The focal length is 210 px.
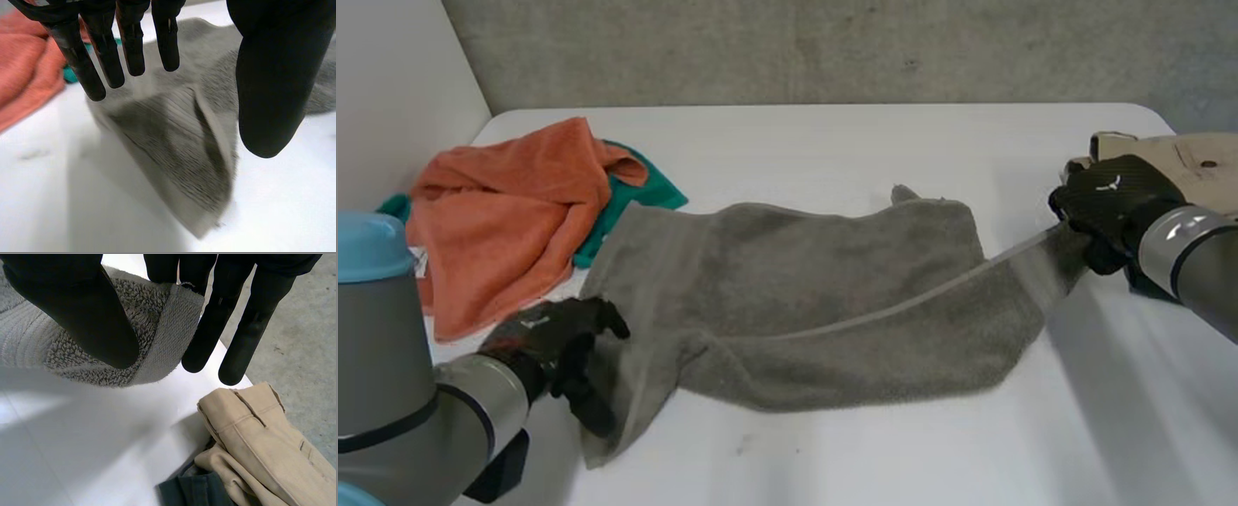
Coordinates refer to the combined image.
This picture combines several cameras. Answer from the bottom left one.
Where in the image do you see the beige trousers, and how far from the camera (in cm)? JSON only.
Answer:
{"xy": [263, 438], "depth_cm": 19.1}

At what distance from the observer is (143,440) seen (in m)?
0.229

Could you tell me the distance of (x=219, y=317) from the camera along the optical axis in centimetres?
12.6

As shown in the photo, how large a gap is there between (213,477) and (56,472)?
0.418 ft

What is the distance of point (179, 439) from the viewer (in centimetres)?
26.6

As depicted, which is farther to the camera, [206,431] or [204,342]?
[206,431]

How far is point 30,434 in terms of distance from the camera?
161 mm

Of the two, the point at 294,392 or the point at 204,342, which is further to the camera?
the point at 294,392

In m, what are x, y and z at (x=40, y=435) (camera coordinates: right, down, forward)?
(-0.101, 0.046, 0.165)

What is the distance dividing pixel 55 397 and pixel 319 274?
1.848 ft

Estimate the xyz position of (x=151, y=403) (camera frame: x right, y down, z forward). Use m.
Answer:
(-0.019, 0.032, 0.267)

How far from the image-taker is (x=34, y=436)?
6.39 inches

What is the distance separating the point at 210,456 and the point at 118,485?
9.0cm

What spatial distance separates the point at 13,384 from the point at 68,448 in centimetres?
6.9

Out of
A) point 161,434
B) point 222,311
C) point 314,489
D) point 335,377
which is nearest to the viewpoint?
point 222,311

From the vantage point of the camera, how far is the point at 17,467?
14.6cm

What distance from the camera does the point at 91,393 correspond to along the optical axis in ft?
0.701

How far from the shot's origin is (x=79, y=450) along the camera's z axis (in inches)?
7.03
